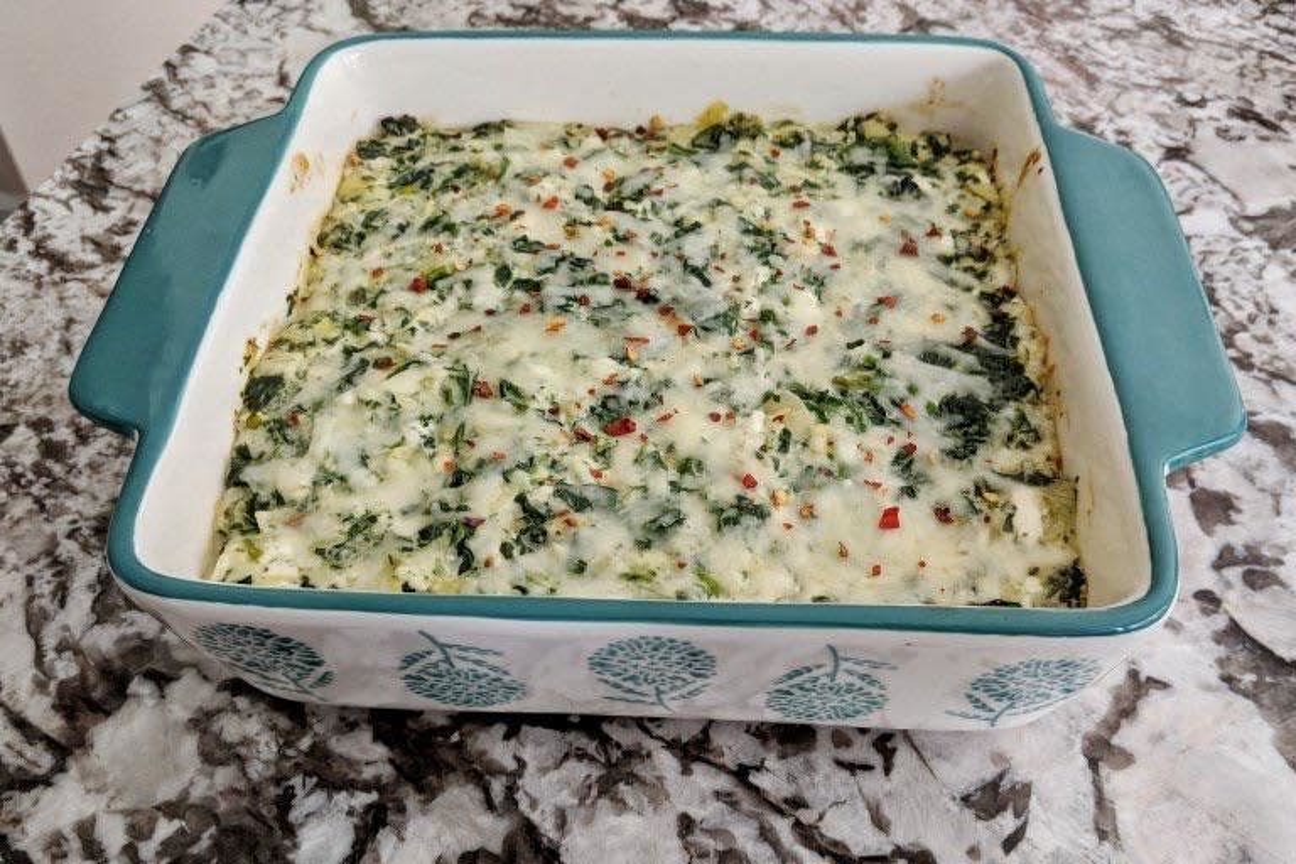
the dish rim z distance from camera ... 0.380 m
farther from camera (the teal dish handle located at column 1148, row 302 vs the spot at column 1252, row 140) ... the spot at column 1252, row 140
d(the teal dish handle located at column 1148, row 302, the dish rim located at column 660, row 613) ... 0.163 m
